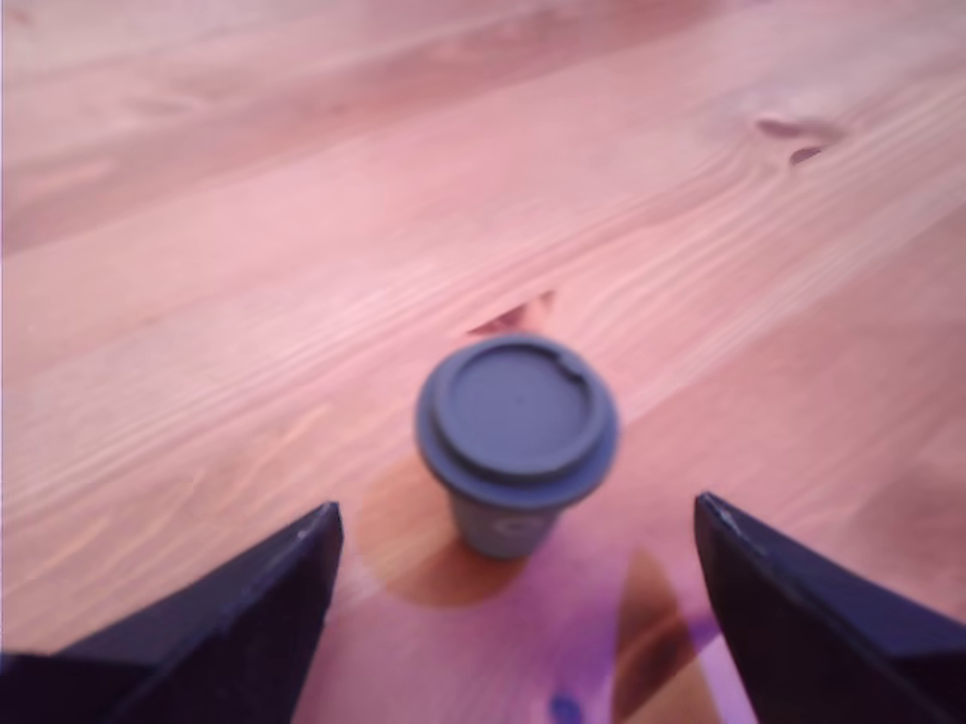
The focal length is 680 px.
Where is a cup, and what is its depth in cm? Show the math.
Location: (515, 414)
Edges: (438, 365), (575, 501)
Apparent size = √((575 - 438)² + (501 - 365)²) = 193 px
Physical size ≈ 3.4 cm
Distance from the camera = focal length × physical size / apparent size = 680 × 3.4 / 193 = 12.0 cm
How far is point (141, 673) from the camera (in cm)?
7.1
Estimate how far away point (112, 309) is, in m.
0.179
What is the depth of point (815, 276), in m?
0.203
